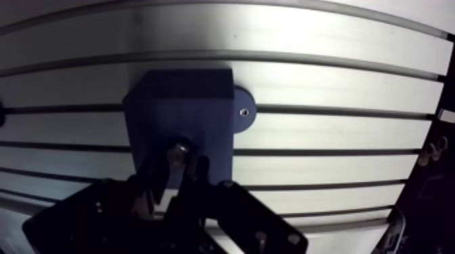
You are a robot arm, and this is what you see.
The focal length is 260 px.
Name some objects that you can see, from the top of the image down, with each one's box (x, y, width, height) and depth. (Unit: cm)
metal bolt: [167, 143, 22, 23], 16.9 cm
metal bolt: [255, 231, 12, 22], 9.5 cm
metal bolt: [288, 234, 13, 11], 9.1 cm

